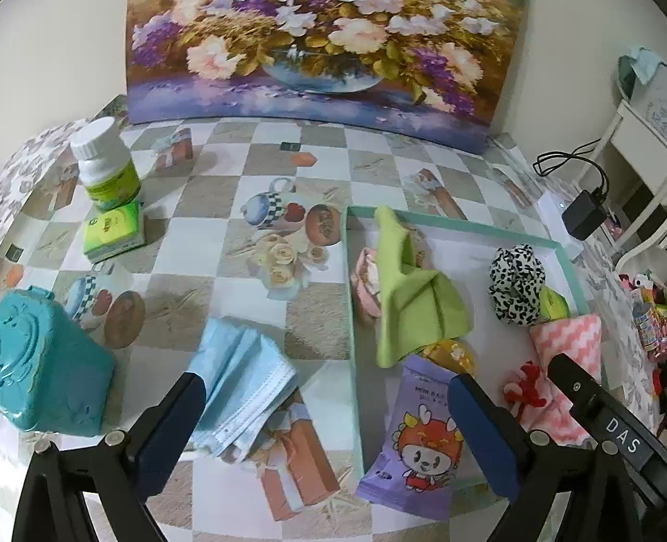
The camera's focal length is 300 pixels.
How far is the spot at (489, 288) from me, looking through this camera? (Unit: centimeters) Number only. 25.2
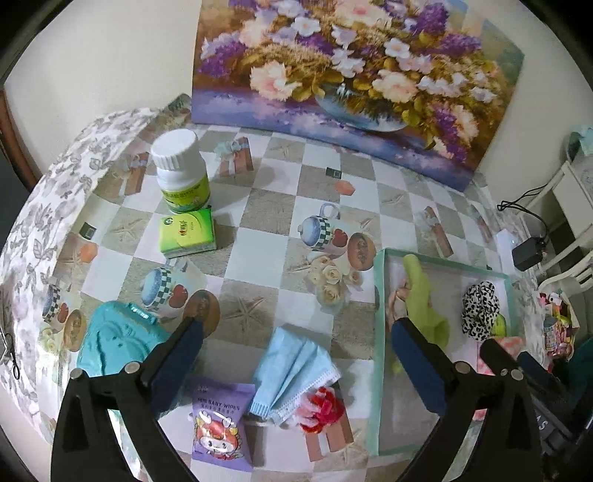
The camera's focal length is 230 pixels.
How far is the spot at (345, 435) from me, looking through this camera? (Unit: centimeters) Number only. 17.7
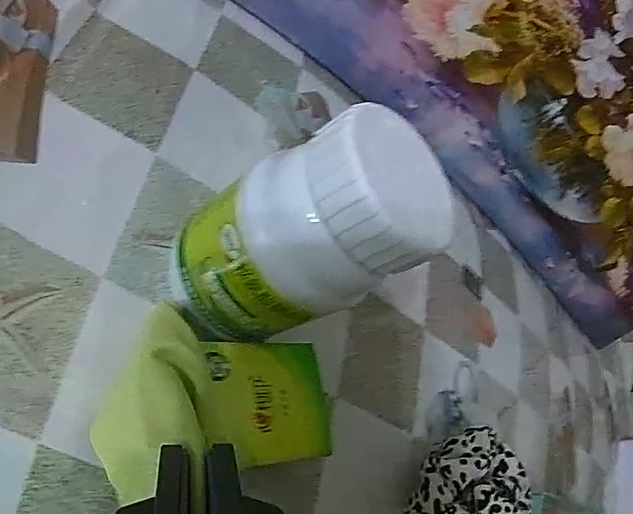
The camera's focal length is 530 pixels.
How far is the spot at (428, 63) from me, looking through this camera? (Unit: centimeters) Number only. 34.6
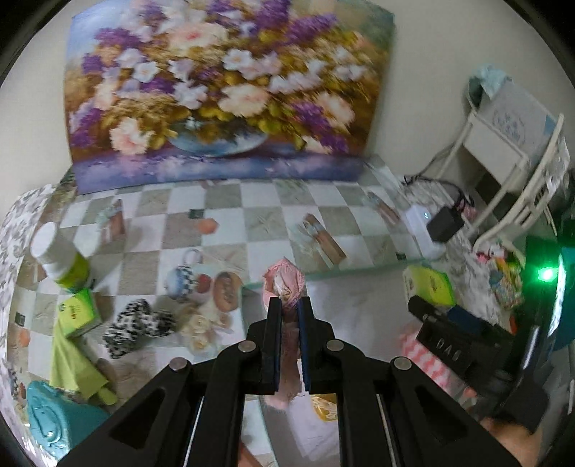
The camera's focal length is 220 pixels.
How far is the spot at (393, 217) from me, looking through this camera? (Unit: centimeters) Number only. 39.7
